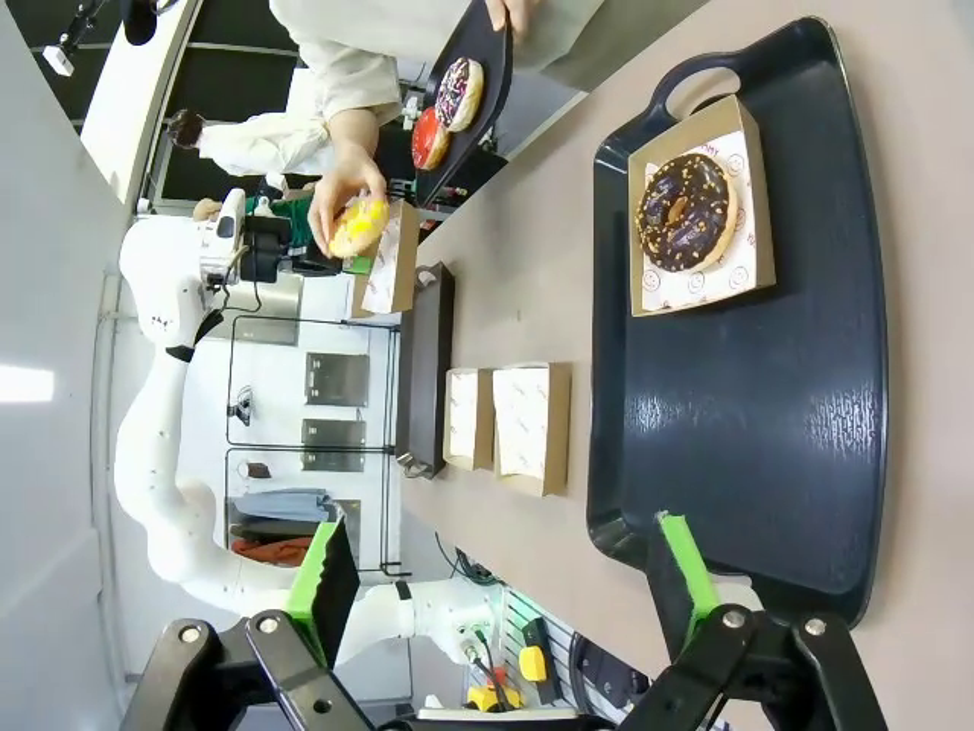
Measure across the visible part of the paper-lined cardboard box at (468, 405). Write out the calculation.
Physical size ≈ 14.7 cm
Edges: (468, 369), (468, 469)
Size in pixels = 469 - 369 = 100 px
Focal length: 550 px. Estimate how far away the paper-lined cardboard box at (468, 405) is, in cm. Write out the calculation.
Depth = focal length × physical size / size in pixels = 550 × 14.7 / 100 = 80.8 cm
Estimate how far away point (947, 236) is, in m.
0.219
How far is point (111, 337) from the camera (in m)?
3.434
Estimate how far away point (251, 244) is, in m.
0.638
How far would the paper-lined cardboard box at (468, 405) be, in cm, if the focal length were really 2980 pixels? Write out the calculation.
Depth = focal length × physical size / size in pixels = 2980 × 14.7 / 100 = 438.1 cm
